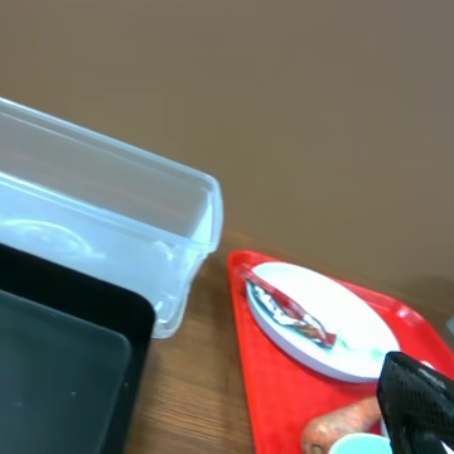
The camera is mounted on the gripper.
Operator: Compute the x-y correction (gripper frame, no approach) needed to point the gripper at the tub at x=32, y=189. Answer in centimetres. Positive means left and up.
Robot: (+11.5, -3.8)
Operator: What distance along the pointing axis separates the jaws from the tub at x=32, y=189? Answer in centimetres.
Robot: 22.1
